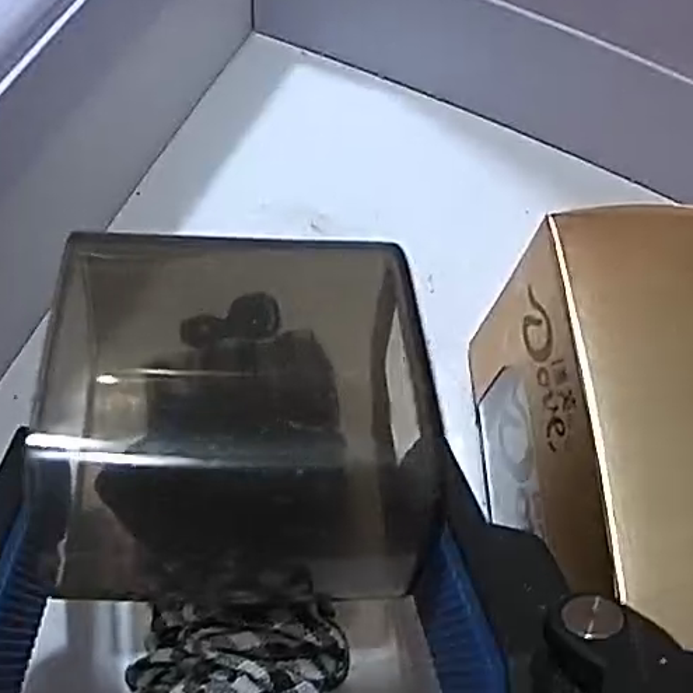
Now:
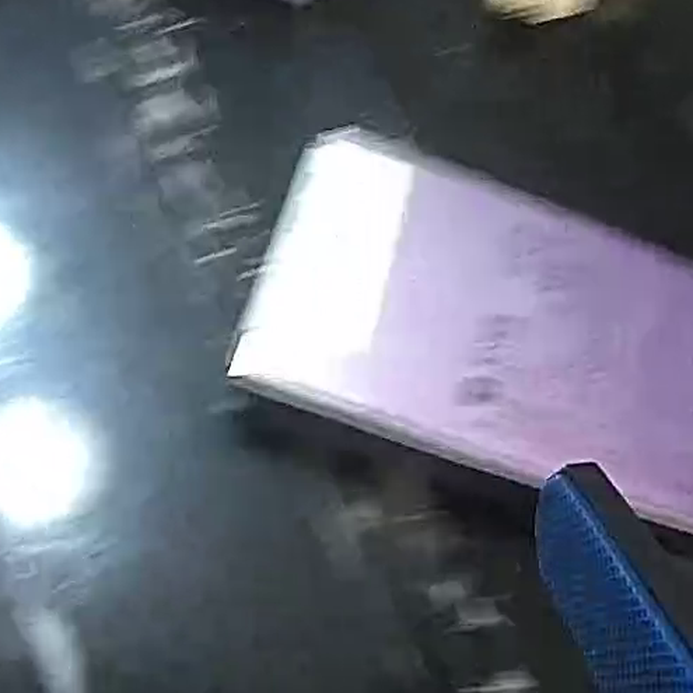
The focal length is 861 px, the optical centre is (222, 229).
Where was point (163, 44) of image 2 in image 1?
out of view
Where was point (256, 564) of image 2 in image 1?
out of view
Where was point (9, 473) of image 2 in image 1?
out of view
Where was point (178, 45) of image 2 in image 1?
out of view
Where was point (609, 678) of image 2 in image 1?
on the gripper
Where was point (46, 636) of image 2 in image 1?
out of view
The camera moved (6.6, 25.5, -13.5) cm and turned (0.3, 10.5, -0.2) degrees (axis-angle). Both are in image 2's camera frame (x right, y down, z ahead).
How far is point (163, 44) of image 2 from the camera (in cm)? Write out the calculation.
In image 1: out of view, so can't triangulate
Depth ≈ 17.9 cm
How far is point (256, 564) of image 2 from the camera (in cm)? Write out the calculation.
In image 1: out of view, so can't triangulate
Depth ≈ 12.3 cm
